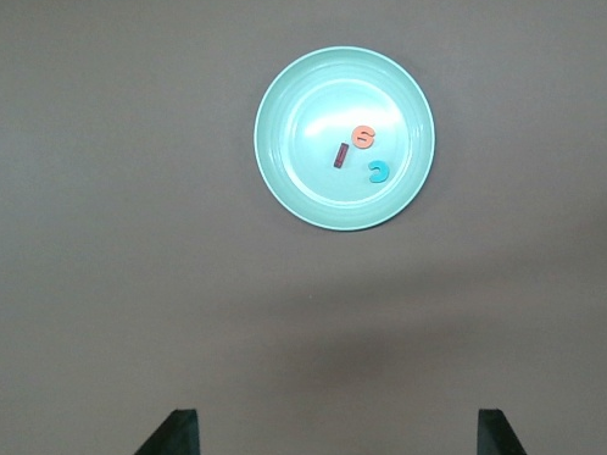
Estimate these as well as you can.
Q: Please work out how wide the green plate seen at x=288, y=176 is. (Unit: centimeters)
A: Something like 19.7 cm.
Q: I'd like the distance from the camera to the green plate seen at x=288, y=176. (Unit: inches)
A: I'd estimate 21.0 in.
